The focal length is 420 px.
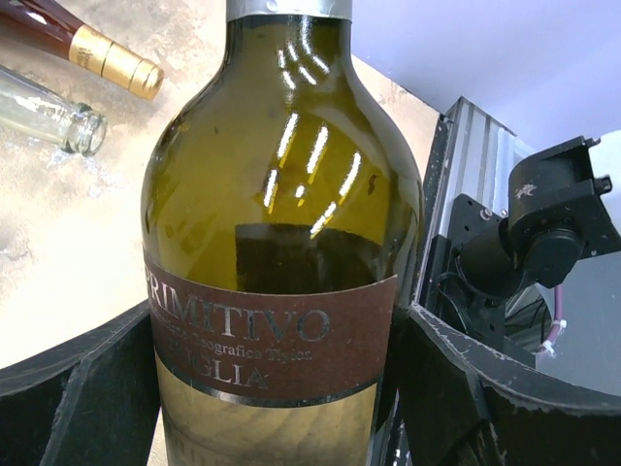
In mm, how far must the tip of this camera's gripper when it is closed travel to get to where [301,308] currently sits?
62

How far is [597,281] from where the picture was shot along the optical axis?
50.4 cm

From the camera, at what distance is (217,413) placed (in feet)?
0.314

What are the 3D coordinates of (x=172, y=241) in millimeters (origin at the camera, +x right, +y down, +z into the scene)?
(-31, 2, 92)

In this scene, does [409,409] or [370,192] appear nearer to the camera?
[370,192]

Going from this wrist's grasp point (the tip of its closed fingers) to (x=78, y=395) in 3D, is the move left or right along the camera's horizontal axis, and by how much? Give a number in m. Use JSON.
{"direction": "left", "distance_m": 0.035}

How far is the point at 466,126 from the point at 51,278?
0.514 m

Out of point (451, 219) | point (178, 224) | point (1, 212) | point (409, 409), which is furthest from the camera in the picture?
point (451, 219)

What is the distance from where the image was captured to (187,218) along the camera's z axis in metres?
0.089

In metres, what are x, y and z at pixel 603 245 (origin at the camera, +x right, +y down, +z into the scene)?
(0.208, 0.009, 0.298)

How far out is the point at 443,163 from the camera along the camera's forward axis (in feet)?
1.664

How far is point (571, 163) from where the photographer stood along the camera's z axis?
30.7cm

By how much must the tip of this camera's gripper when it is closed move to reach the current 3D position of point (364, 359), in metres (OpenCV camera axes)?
(0.022, 0.005, -0.050)

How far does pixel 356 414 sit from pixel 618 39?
22.78 inches

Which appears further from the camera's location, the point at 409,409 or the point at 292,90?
the point at 409,409

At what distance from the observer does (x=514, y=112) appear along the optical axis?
58.3cm

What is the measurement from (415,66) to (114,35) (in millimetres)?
387

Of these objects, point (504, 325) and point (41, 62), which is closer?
point (41, 62)

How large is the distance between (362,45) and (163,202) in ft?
1.844

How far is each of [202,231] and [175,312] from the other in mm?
21

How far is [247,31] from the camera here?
97 millimetres

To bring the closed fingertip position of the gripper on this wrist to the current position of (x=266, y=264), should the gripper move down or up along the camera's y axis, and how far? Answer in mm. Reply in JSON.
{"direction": "up", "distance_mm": 19}

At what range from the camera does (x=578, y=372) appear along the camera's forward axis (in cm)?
41.0

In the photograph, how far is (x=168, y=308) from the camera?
0.314ft

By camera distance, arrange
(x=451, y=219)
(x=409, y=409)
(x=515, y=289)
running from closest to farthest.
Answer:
1. (x=409, y=409)
2. (x=515, y=289)
3. (x=451, y=219)

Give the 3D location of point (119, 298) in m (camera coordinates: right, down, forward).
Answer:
(-0.124, 0.043, 0.269)

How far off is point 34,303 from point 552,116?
0.625 m
